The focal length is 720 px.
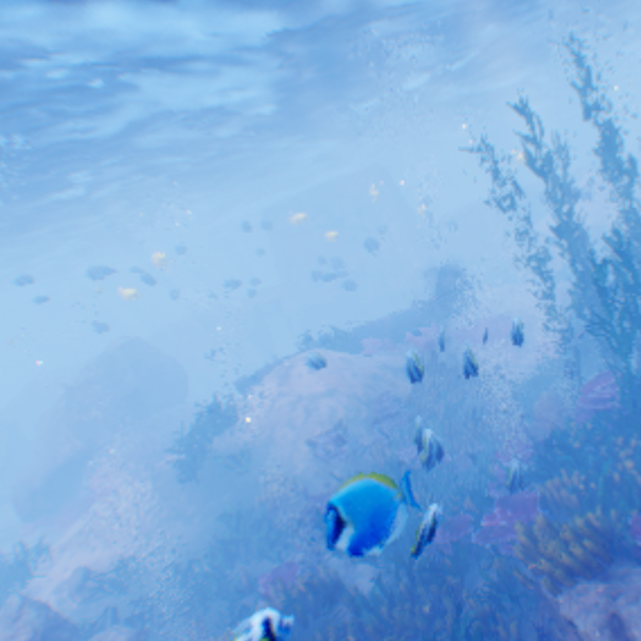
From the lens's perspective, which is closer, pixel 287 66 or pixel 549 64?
pixel 287 66

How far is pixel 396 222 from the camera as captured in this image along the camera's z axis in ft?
159

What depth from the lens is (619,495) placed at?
10.6 metres

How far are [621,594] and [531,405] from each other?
1055 centimetres

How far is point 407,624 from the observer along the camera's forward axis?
1203 centimetres

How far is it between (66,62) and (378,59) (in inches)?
482

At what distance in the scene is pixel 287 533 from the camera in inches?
689

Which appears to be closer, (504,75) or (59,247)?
(504,75)

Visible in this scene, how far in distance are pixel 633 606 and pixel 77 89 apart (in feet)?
61.7

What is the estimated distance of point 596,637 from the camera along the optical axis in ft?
27.7

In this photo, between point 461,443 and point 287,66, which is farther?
point 287,66

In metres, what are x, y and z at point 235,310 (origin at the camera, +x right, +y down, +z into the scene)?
(-5.06, -0.68, 49.78)

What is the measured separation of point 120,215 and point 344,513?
43.4m

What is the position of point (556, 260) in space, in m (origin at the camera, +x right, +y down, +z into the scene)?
(12.45, -3.12, 36.03)

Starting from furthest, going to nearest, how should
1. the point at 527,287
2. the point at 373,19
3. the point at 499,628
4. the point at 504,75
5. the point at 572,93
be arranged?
1. the point at 572,93
2. the point at 504,75
3. the point at 527,287
4. the point at 373,19
5. the point at 499,628

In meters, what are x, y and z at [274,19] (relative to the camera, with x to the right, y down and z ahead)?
(-1.03, -7.99, 19.69)

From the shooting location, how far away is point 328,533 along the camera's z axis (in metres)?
4.13

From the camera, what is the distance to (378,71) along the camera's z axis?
28860 mm

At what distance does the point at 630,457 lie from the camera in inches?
497

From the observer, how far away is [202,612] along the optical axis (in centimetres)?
1634

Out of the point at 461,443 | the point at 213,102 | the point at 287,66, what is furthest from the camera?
the point at 213,102

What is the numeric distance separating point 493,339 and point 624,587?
19.9m

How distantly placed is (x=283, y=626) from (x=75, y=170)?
93.9 ft
